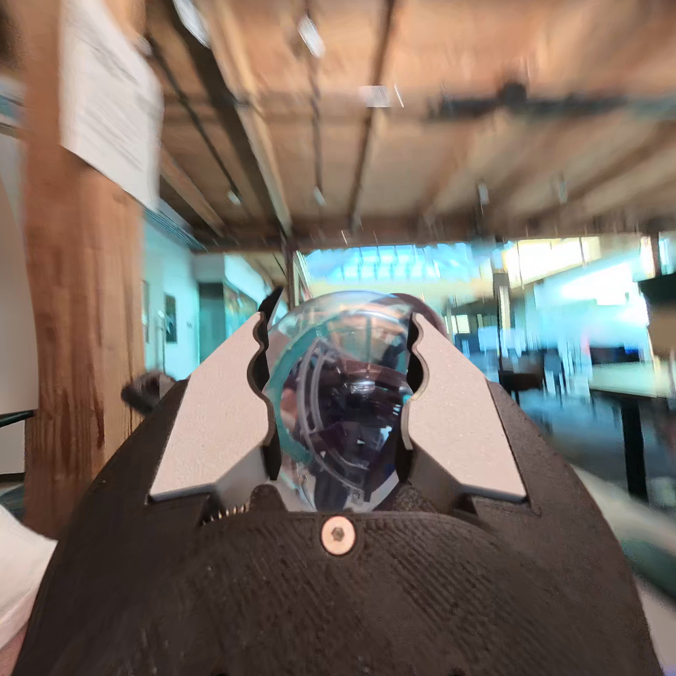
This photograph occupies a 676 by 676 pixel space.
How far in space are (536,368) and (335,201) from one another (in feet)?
12.612

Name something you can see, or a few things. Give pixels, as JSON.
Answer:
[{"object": "clear plastic maze ball", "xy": [340, 402]}]

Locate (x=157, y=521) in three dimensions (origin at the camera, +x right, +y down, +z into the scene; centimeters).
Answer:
(-3.5, 3.5, 5.5)

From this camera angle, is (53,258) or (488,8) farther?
(488,8)

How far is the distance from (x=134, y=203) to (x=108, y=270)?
0.235 meters

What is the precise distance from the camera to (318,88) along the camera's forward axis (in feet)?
8.828

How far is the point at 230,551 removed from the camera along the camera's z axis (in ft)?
0.156

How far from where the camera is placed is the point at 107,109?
71.2 cm

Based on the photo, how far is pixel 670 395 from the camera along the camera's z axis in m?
1.295

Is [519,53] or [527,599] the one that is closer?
[527,599]

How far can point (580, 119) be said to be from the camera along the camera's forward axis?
3.183 m

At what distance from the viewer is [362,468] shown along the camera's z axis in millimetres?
142

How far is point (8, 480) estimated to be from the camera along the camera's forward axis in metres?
2.424

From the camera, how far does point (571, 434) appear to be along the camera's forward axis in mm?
3153

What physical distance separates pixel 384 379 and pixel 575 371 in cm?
580.9

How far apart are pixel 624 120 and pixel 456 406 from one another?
4767 mm

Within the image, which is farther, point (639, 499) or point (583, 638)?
point (639, 499)

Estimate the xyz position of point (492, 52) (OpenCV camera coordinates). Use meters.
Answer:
(1.318, -2.434, 2.417)
